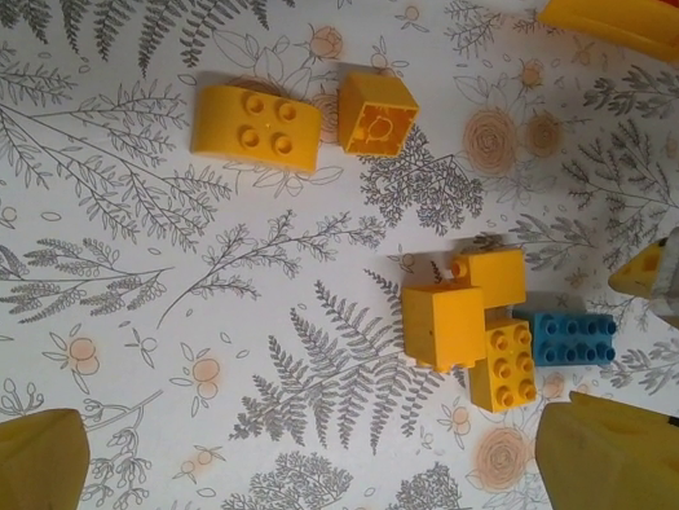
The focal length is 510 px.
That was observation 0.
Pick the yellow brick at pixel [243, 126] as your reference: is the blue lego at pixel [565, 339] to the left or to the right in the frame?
right
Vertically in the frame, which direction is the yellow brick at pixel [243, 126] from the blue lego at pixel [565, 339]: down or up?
up
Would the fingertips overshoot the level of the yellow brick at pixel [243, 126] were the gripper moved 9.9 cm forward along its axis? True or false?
False
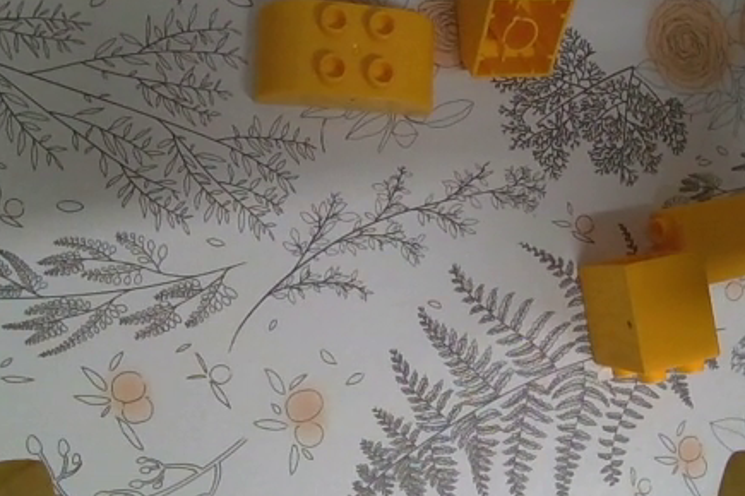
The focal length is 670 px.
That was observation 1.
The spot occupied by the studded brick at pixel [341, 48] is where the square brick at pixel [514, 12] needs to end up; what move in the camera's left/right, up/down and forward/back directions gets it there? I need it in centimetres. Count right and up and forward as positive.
-5.9, -1.6, -1.3
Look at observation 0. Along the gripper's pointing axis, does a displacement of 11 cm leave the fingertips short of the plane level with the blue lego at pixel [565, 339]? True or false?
True
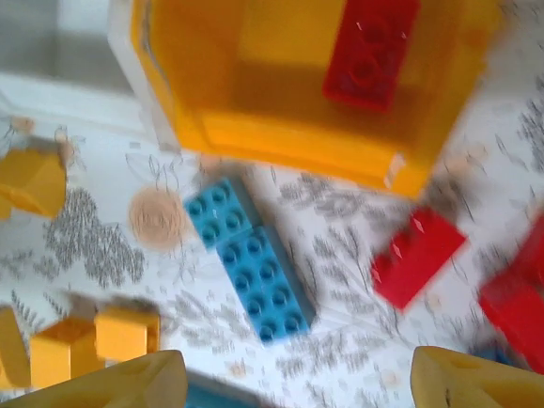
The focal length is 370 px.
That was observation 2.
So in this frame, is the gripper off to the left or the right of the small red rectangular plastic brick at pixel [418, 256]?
left
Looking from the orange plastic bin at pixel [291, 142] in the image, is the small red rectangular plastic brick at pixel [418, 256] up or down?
down
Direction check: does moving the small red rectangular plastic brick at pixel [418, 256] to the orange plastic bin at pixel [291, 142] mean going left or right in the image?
left
